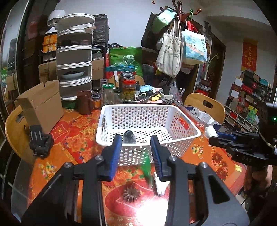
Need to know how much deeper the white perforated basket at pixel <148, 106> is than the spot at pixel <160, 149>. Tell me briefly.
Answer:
It's 34.0 centimetres farther away.
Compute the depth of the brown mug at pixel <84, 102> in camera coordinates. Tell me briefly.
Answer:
About 51.5 centimetres from the camera.
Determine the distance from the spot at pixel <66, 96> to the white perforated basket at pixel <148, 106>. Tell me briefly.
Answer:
Close to 49.2 centimetres.
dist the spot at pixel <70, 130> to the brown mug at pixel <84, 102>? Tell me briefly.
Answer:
Approximately 16.7 centimetres.
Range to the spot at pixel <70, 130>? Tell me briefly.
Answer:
It's roughly 41.8 centimetres from the lens.
